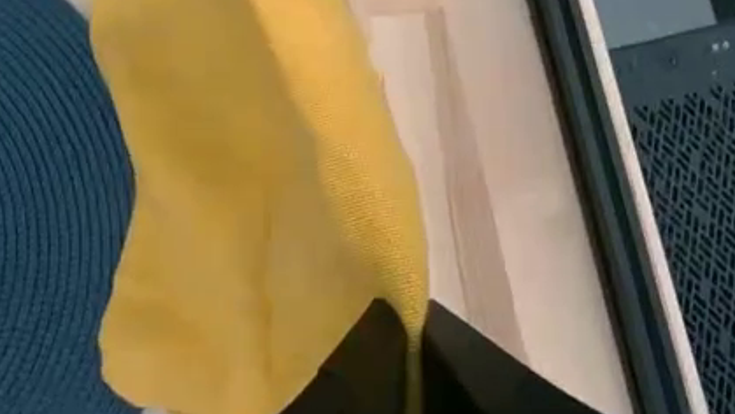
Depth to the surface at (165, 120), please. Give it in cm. approx. 26.7 cm
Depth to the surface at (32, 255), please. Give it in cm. approx. 27.0 cm
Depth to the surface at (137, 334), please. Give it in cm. approx. 26.4 cm
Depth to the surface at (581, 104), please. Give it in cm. approx. 31.3 cm
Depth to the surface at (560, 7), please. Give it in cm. approx. 32.3 cm
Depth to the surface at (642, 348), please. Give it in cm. approx. 29.7 cm
